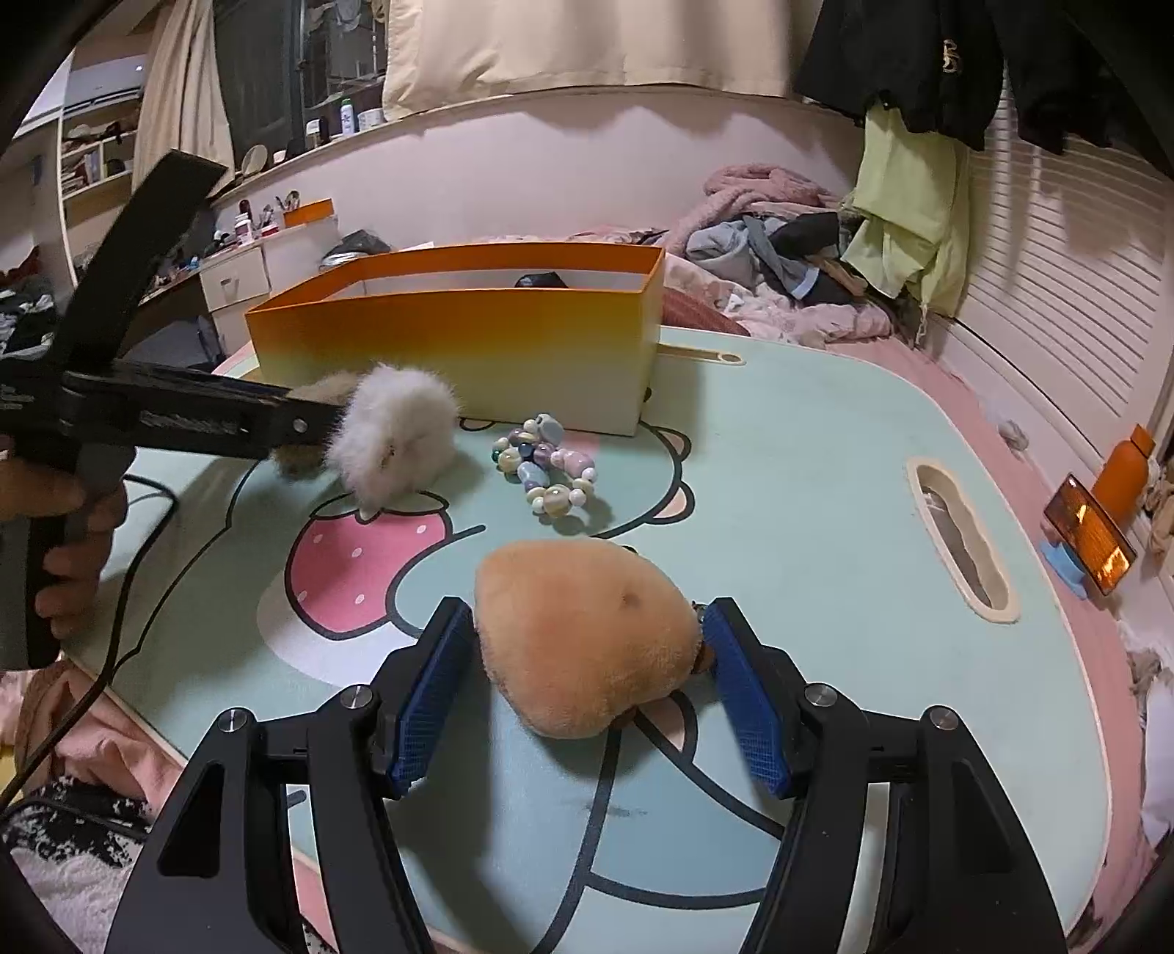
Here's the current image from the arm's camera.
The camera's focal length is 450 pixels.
Question: Could you estimate how far the orange box at pixel 572,352 is from the camera? Roughly is fine.
Answer: 18 cm

Question: Let's figure out how wide the tan plush at pixel 588,634 is. Roughly is fine.
Answer: 5 cm

